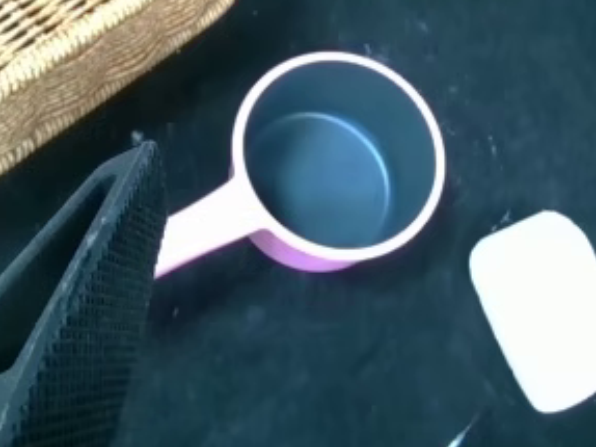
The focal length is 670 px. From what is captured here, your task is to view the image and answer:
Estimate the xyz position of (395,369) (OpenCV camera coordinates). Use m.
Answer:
(0.045, 0.065, 0.304)

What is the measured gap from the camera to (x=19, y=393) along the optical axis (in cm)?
6.9

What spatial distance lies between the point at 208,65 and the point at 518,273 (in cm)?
17.5

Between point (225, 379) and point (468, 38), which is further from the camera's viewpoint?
point (468, 38)

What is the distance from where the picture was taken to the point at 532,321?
304mm

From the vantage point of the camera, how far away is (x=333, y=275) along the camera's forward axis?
0.31 m

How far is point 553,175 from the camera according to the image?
1.120 feet

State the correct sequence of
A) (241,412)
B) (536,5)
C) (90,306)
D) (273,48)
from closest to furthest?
1. (90,306)
2. (241,412)
3. (273,48)
4. (536,5)

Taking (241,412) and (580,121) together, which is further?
(580,121)

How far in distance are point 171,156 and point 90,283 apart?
228 millimetres

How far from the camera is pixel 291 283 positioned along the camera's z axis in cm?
30.4

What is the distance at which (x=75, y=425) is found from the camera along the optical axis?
3.15 inches

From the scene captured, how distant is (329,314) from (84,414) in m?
0.23

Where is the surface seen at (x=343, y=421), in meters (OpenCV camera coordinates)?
(0.021, 0.085, 0.296)

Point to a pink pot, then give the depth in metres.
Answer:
(335, 156), 0.317 metres

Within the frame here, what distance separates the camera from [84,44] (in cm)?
24.4

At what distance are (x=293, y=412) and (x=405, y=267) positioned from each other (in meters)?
0.08

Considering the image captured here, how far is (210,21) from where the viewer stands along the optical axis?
0.32 m

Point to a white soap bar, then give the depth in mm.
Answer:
[555, 310], 305 mm
